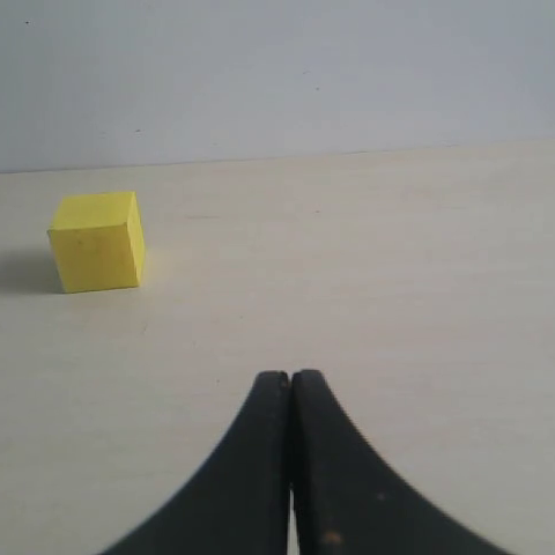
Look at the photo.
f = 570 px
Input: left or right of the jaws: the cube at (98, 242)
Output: Left
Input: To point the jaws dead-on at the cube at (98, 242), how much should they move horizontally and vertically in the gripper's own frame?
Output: Left: 0.133 metres, then down: 0.064 metres
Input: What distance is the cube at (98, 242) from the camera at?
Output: 0.419 metres
